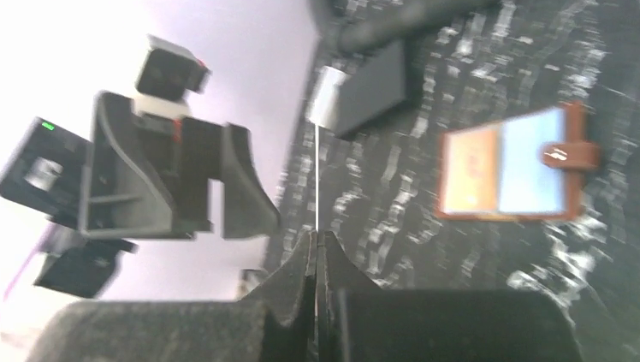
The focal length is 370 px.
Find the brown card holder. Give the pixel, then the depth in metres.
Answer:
(507, 164), 0.363 metres

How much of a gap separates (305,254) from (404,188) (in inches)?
15.97

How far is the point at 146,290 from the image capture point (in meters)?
0.792

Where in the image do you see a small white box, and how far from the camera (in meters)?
(329,96), 0.668 meters

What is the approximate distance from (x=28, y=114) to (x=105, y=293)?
370mm

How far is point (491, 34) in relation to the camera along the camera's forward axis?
42.6cm

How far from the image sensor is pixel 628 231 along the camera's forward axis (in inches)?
11.05

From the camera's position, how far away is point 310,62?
816 millimetres

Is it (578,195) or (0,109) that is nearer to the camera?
(578,195)

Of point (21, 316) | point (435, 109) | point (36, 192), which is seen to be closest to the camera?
point (36, 192)

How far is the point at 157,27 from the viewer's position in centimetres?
71.4

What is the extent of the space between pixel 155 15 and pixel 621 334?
81.6 centimetres

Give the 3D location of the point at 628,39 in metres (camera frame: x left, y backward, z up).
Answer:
(-0.258, -0.308, 0.118)

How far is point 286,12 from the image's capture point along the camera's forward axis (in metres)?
0.829

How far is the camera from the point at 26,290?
1.141ft

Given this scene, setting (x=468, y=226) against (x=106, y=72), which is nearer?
(x=468, y=226)

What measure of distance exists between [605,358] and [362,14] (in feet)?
1.999

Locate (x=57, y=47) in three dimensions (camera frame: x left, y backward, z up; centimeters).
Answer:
(45.4, -64.5, 23.1)

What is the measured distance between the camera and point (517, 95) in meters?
0.383
